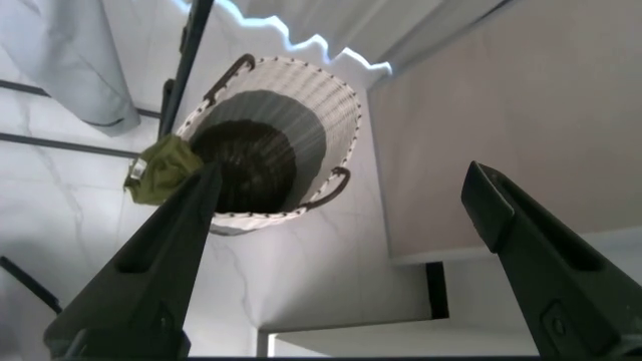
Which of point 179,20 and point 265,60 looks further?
point 179,20

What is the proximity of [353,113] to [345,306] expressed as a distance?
699 mm

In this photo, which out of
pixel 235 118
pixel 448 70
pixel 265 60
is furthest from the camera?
pixel 448 70

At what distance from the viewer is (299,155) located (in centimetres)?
102.9

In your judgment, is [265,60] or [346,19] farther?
[346,19]

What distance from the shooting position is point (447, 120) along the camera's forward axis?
118.0 centimetres

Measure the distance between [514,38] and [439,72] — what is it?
0.270 m

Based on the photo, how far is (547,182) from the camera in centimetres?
90.3

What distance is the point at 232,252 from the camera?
3.296ft

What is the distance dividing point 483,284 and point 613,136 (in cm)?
62.8

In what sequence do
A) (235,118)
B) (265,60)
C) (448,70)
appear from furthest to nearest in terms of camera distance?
(448,70) → (235,118) → (265,60)

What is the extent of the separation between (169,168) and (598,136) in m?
1.019

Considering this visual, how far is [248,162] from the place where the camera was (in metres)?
1.083

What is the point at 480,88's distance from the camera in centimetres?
109.6

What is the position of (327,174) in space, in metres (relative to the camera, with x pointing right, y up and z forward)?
(0.022, 0.010, 0.789)

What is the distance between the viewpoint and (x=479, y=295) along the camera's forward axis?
3.861 ft

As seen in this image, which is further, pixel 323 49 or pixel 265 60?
pixel 323 49

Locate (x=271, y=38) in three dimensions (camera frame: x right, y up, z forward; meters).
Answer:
(-0.191, 0.568, 1.311)

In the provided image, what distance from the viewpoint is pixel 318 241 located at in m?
1.169

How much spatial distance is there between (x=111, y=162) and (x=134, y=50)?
0.377 metres

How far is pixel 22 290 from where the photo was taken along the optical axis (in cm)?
74.6

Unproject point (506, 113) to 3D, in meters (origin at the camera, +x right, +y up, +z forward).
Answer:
(0.593, 0.205, 1.019)

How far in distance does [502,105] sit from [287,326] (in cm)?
98.5
